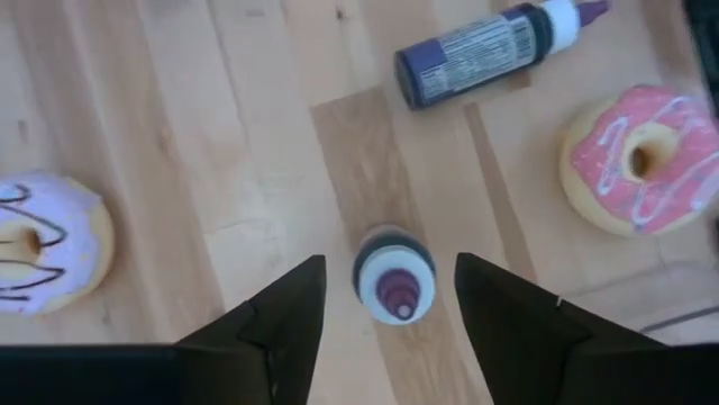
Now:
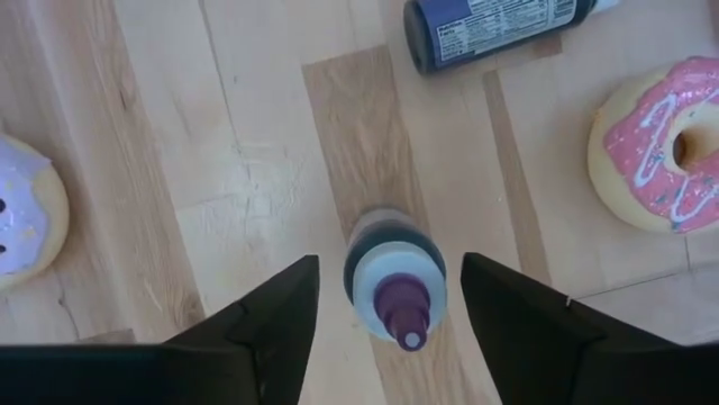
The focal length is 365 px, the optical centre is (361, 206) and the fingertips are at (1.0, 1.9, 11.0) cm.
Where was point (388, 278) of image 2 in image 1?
[391, 272]
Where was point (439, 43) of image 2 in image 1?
[423, 84]
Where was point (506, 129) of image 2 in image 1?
[487, 152]
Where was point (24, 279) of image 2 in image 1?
[76, 299]
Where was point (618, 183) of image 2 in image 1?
[586, 193]
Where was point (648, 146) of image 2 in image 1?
[606, 161]
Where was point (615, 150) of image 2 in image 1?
[580, 165]
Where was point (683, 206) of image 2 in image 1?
[643, 210]
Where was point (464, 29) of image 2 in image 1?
[443, 72]
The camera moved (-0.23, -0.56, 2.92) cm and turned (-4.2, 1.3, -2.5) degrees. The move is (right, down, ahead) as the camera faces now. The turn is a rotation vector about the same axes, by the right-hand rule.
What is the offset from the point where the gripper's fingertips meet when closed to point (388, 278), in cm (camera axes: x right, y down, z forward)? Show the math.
Same point in image 1: (391, 272)
Lens distortion: small
With the camera's turn undone = (391, 272) rotated by (4.2, -1.3, 2.5) degrees = (380, 246)
Parallax in y = 246 - 278 = -32 px
Pixels from centre = 246 - 206 = 40 px
Depth = (focal length · move down - pixels from centre · move ahead) / parallax = (365 · (-0.56) - 40 · 2.92) / (-32) = (-204.4 - 116.8) / (-32) = -321.2 / (-32) = 10.0 cm
Right of the camera = (x - centre x) · depth / focal length = (388 - 361) · 10.0 / 365 = 0.7 cm
Down from the camera = (y - centre y) · depth / focal length = (278 - 206) · 10.0 / 365 = 2.0 cm
Offset = (right, down, depth) - fingertips = (0.7, 2.0, 10.0) - (1.0, 1.9, 11.0) = (-0.3, 0.1, -1.0) cm
Between the fingers? yes
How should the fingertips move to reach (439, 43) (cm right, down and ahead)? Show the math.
Same point in image 1: (423, 84)
Lens distortion: small
With the camera's turn undone = (423, 84) rotated by (4.2, -1.3, 2.5) degrees = (422, 57)
Parallax in x = 422 - 439 = -17 px
Pixels from centre = 422 - 361 = 61 px
Depth = (focal length · move right - pixels from centre · move ahead) / parallax = (365 · (-0.23) - 61 · 2.92) / (-17) = (-83.95 - 178.12) / (-17) = -262.07 / (-17) = 15.4 cm
Right of the camera = (x - centre x) · depth / focal length = (439 - 361) · 15.4 / 365 = 3.3 cm
Down from the camera = (y - centre y) · depth / focal length = (43 - 206) · 15.4 / 365 = -6.9 cm
Offset = (right, down, depth) - fingertips = (3.3, -6.9, 15.4) - (1.0, 1.9, 11.0) = (2.3, -8.8, 4.4) cm
Between the fingers? no
